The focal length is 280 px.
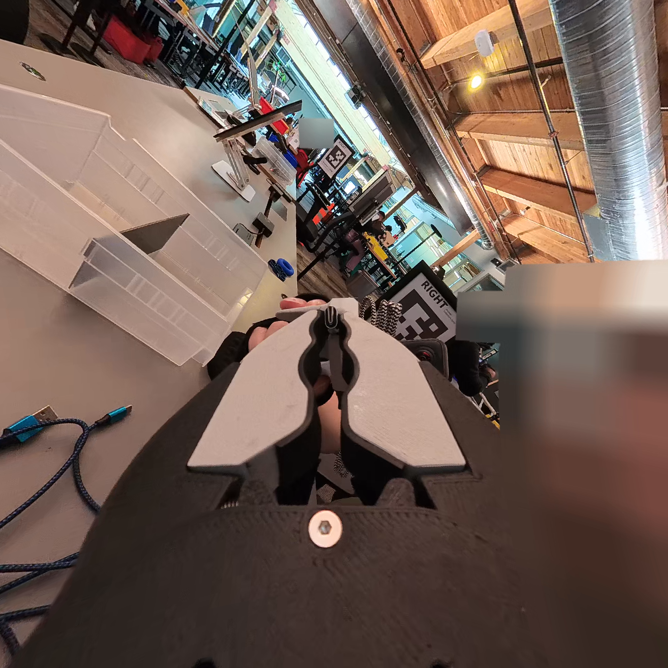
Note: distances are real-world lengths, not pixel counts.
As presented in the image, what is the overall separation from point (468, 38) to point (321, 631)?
5268 mm

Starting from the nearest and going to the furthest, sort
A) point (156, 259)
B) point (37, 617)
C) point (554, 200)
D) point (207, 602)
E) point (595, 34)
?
point (207, 602) → point (37, 617) → point (156, 259) → point (595, 34) → point (554, 200)

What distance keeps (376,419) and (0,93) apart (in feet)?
1.408

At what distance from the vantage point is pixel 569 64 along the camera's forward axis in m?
1.940

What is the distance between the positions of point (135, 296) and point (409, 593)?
33.3cm

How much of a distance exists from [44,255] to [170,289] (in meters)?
0.120

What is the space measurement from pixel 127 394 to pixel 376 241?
4.945 m

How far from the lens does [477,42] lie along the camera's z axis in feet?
10.278

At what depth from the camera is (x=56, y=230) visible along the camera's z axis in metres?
0.252

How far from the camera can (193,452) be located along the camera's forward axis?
6.7cm

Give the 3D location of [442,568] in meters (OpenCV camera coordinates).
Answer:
(0.018, 0.038, 0.045)

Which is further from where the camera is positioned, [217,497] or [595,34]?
[595,34]

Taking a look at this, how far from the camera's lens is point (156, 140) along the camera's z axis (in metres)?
0.792

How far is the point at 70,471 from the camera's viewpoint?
20.7 cm

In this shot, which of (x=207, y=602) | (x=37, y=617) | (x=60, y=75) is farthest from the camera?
(x=60, y=75)

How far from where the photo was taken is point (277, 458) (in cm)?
6.7

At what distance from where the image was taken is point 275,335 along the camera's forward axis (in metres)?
0.108

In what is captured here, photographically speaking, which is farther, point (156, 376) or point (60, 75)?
point (60, 75)

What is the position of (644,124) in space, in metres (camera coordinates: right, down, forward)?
(2.138, -1.447, 1.931)

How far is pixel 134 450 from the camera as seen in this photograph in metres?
0.247

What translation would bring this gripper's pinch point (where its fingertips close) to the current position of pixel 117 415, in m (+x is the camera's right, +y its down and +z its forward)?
(-0.191, 0.081, 0.103)

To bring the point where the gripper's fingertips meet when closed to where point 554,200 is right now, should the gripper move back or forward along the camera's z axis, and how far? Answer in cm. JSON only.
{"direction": "forward", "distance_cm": 425.2}

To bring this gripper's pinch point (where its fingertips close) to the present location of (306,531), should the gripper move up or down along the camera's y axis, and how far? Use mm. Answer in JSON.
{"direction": "down", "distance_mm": 44}

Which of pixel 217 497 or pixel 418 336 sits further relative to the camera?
pixel 418 336

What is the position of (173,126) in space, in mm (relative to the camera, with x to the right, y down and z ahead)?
(-560, -724, 976)

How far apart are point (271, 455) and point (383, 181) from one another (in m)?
1.939

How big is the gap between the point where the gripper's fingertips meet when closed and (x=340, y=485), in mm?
569
